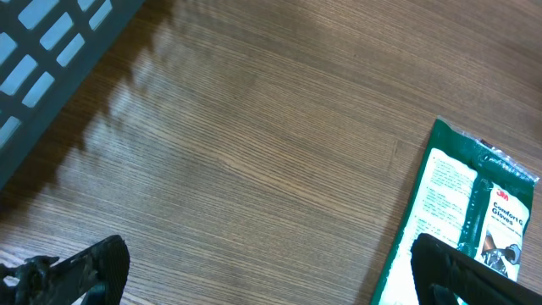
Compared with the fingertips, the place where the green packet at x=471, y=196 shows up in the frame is higher.
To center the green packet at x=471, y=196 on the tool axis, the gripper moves 7.9 in to the right and 3.4 in down.
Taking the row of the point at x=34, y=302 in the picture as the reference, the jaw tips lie above it.
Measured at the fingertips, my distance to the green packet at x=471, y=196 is 10.6 in.
